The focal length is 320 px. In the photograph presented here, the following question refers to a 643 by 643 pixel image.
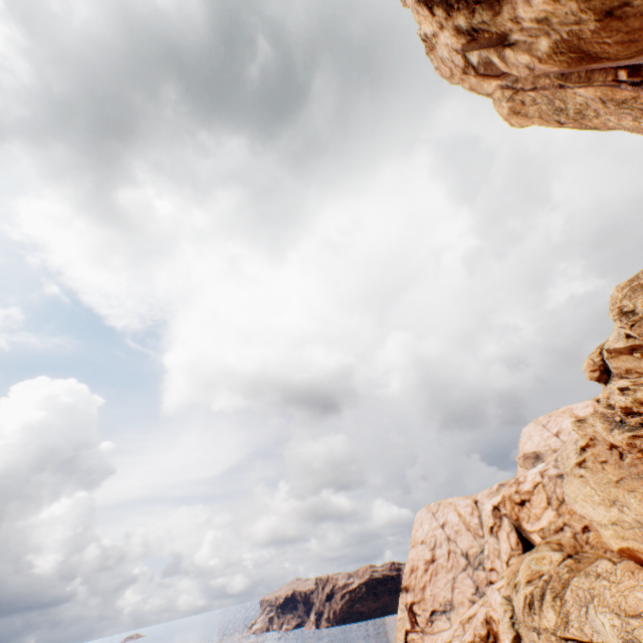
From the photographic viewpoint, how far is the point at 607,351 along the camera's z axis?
2995 cm

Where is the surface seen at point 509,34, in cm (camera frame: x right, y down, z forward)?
(288, -439, 492)

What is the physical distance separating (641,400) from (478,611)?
168 ft

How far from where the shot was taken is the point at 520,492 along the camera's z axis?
60656mm

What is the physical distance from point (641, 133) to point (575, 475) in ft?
152

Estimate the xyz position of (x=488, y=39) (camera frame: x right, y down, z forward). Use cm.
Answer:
(271, -457, 521)

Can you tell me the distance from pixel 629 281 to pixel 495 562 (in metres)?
64.0

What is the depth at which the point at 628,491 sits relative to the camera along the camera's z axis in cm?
3584

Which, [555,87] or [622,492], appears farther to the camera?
[622,492]

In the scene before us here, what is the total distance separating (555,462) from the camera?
198ft

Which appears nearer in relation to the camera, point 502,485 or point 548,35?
point 548,35

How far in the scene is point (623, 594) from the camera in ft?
113

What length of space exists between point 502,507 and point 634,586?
3611cm

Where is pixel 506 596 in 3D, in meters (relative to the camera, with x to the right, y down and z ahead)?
(26.29, 38.97, 45.59)

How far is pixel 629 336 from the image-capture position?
86.6 feet

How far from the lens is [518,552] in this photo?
5919cm

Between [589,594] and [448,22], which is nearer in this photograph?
[448,22]

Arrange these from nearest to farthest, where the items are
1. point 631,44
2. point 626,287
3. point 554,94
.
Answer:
point 631,44 < point 554,94 < point 626,287

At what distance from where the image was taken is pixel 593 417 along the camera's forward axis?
127 feet

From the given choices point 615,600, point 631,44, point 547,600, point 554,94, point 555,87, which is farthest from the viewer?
point 547,600

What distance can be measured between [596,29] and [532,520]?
7452 centimetres

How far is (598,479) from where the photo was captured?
39219 mm

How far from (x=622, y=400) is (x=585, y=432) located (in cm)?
1079
